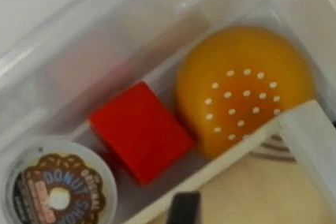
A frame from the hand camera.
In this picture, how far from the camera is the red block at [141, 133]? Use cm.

26 centimetres

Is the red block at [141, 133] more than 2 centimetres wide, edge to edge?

yes

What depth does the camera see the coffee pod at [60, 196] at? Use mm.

241 millimetres

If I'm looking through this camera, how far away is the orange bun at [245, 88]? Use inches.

11 inches

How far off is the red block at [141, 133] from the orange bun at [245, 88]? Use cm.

5 centimetres

